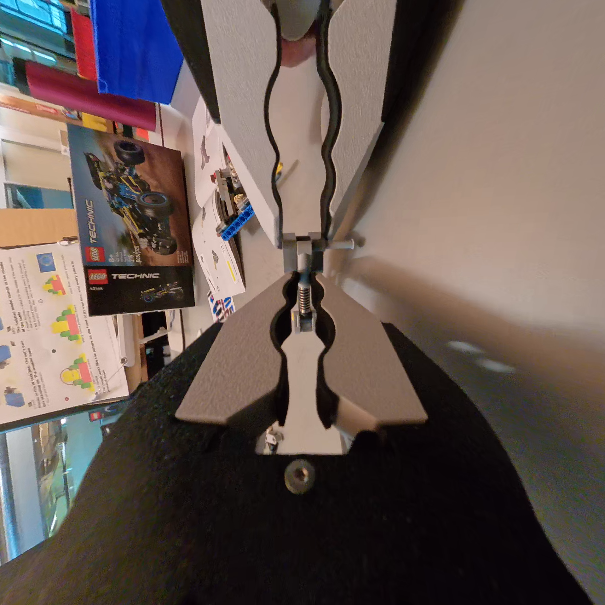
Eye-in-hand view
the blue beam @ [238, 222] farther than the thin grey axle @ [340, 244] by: 0.09 m.
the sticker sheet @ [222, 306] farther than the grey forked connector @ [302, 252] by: 0.19 m.
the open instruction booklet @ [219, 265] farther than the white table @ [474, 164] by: 0.20 m.
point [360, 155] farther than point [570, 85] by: 0.04 m.
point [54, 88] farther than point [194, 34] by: 0.39 m.
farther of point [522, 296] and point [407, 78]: Point [407, 78].
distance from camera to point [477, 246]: 0.10 m.
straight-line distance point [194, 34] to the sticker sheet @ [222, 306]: 0.27 m.
